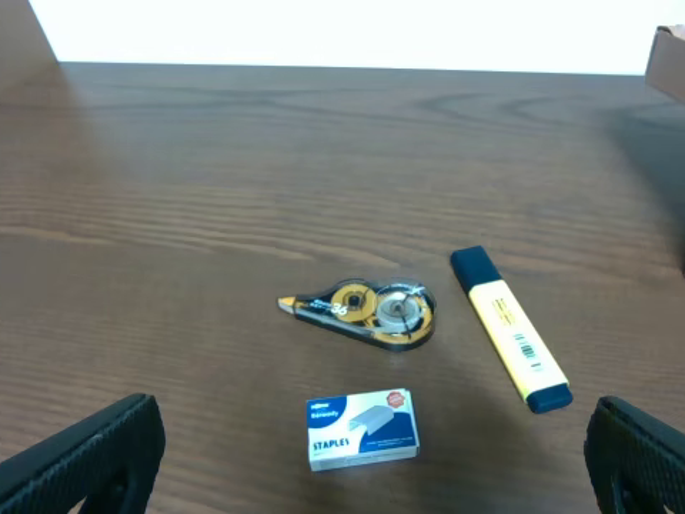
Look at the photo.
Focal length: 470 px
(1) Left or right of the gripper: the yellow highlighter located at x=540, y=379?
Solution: Should be right.
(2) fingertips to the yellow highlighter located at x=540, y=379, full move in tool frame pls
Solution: Go 8.8 centimetres right, 9.0 centimetres down and 11.8 centimetres forward.
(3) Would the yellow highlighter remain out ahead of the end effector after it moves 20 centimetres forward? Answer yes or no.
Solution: No
